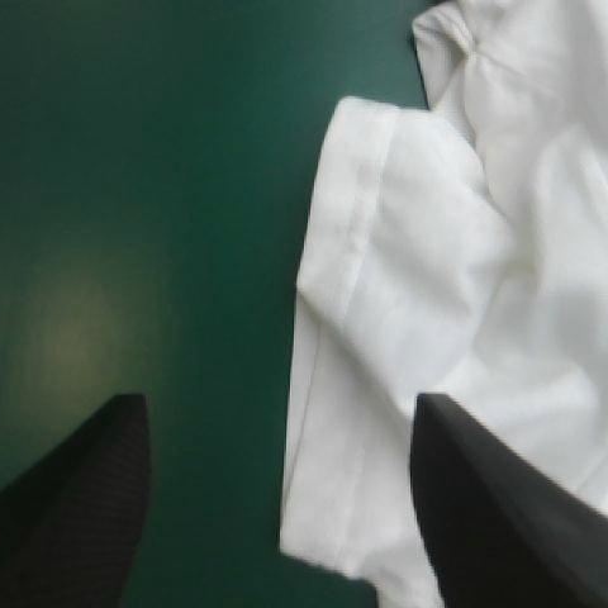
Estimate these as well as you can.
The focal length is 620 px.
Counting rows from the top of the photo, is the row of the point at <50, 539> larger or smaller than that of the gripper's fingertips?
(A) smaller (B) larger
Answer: B
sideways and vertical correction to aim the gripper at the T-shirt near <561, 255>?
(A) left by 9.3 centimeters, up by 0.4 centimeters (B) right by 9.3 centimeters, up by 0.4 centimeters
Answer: B
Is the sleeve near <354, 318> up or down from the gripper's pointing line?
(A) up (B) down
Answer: B
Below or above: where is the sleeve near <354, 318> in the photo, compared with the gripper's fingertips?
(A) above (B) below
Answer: A
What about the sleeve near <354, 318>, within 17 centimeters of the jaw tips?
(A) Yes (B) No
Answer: A
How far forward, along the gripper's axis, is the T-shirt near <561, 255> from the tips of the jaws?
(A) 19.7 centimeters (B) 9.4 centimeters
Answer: B
